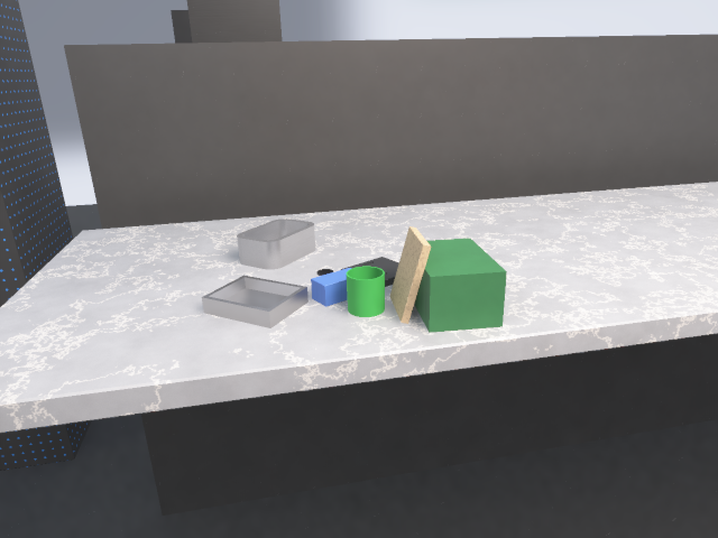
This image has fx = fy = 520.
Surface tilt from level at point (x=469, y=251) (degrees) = 0
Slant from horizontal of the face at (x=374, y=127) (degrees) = 90
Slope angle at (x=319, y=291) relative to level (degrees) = 90
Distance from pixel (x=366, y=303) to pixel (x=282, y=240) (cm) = 20.1
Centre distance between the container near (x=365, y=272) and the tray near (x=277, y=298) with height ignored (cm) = 12.5
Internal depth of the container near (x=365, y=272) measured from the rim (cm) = 3.7
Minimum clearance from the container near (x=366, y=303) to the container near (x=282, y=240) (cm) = 16.0
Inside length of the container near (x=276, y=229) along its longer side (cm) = 9.3
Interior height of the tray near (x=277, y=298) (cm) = 1.4
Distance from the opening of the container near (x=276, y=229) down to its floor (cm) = 3.1
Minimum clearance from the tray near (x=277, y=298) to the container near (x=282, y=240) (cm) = 7.2
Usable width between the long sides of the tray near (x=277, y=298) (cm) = 6.3
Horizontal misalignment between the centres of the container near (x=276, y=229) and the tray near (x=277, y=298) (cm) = 18.2
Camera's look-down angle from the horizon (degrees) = 21
